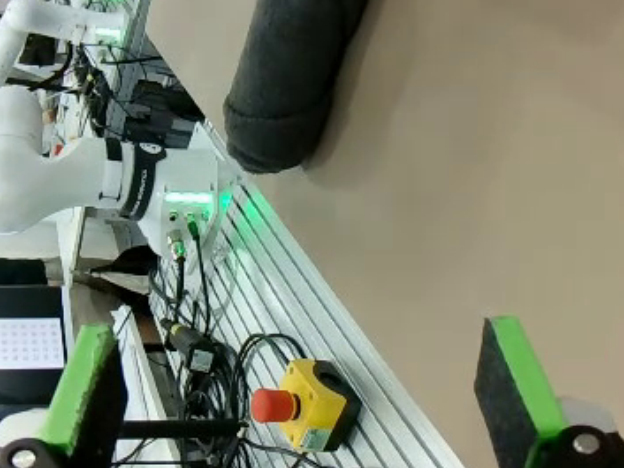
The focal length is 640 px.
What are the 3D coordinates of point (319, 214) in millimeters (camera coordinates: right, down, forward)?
(6, -15, 507)

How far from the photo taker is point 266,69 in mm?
467

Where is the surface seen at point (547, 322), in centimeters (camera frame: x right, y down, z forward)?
(11.8, 4.6, 30.8)

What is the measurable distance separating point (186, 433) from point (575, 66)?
2.116 feet

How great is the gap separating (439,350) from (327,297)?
0.374 metres

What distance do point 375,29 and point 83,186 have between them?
63.2 cm

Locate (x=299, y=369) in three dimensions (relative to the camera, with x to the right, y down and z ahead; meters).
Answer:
(-0.013, 0.147, 0.686)

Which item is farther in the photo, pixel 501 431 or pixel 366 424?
pixel 366 424

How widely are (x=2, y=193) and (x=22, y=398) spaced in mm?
487

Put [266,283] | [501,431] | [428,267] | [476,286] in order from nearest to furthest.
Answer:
[501,431] < [476,286] < [428,267] < [266,283]

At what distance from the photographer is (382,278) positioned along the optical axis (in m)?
0.427

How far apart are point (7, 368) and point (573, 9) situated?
1213 mm

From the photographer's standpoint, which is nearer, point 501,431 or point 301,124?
point 501,431

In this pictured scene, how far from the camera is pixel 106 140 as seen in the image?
980mm

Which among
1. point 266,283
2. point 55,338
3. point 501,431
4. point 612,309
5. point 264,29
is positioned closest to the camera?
point 501,431

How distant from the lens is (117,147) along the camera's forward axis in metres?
0.982

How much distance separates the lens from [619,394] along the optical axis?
26.6cm

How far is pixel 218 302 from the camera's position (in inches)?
39.53

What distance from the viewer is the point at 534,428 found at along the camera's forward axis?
11.3 cm

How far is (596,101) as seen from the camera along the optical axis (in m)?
0.292

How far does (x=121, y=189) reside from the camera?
3.207 feet

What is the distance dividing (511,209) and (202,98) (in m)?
0.520

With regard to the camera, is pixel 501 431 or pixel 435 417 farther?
pixel 435 417
